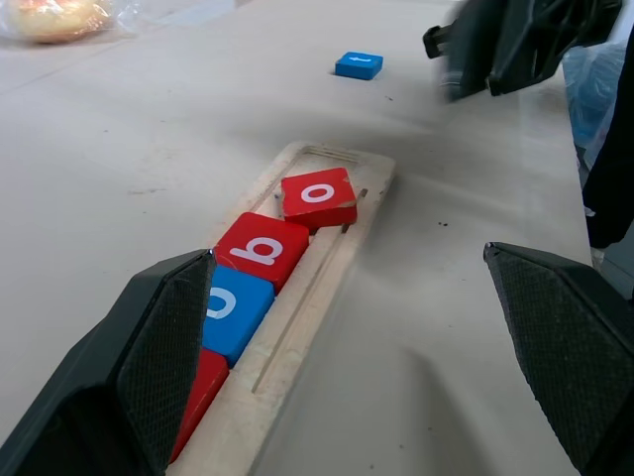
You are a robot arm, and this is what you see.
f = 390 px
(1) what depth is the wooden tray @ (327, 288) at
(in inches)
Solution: approx. 5.8 inches
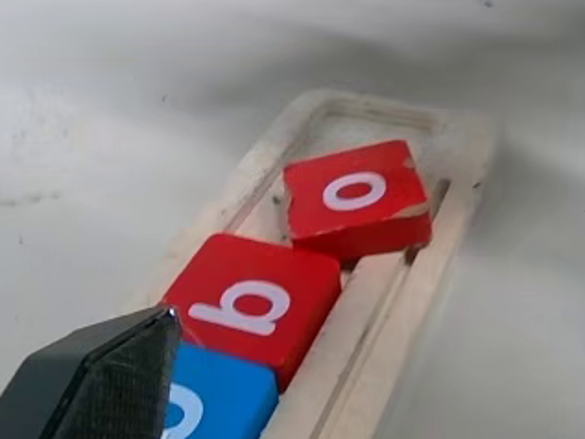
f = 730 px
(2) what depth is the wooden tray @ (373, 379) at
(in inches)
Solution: approx. 5.4 inches
